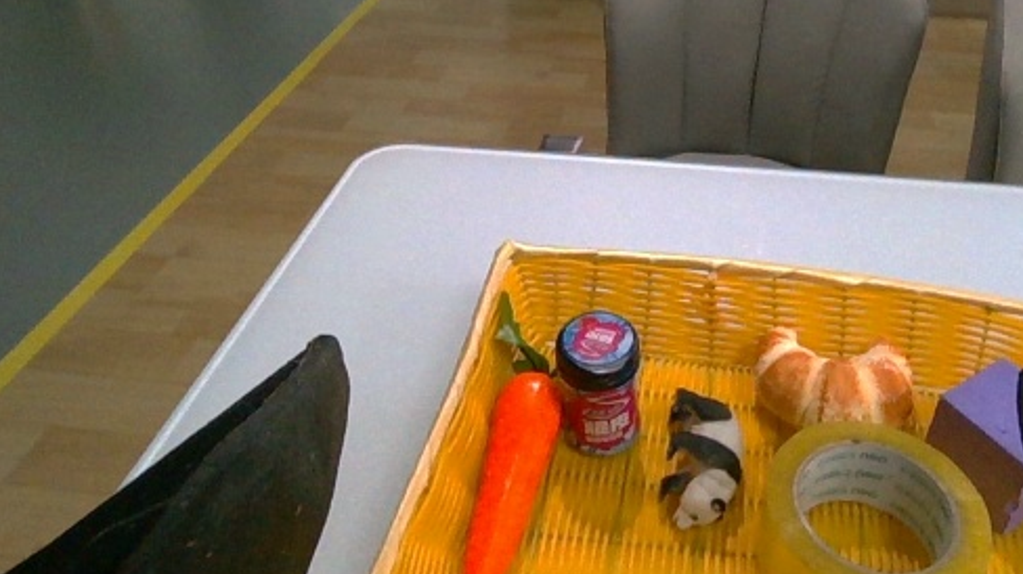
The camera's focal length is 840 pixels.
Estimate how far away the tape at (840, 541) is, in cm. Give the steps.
Real size ~ 10.8 cm
Endpoints: (757, 531), (989, 561)
Size in the image = sqrt((989 - 757)**2 + (561 - 531)**2) = 234 px
Distance from the camera = focal length * real size / size in the image = 840 * 10.8 / 234 = 38.8 cm
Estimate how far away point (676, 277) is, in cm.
55.9
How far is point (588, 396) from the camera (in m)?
0.461
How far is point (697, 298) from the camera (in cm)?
56.0
